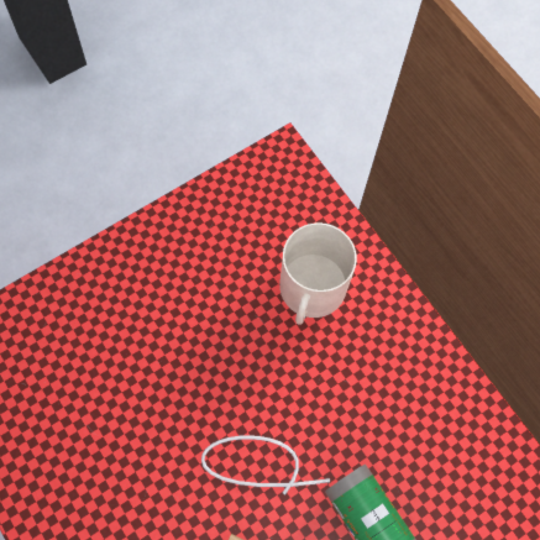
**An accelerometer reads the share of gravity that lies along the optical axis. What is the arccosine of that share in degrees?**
21

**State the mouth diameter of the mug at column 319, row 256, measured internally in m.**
0.089

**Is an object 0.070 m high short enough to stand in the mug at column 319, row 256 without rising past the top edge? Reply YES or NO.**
YES

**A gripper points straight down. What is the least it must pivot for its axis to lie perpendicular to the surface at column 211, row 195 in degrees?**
0

